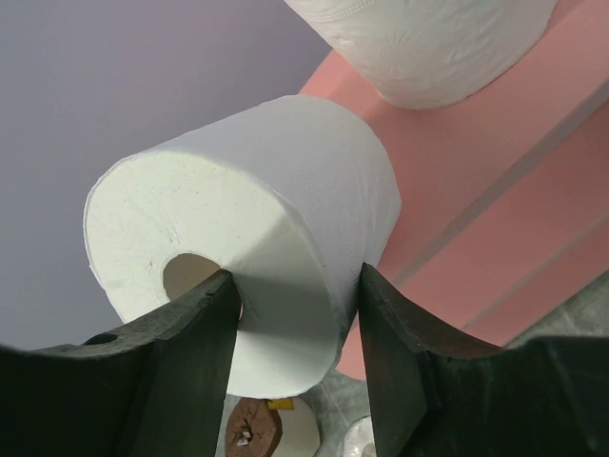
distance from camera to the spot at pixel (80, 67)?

Around 0.308 metres

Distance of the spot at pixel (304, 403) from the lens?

Around 0.656 metres

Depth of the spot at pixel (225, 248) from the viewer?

Around 0.121 metres

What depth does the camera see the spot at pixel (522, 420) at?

Around 0.036 metres

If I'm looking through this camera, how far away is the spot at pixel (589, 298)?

Around 0.436 metres

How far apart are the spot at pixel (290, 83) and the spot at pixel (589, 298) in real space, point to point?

Around 0.422 metres

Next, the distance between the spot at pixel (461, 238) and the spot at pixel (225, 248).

Around 0.294 metres

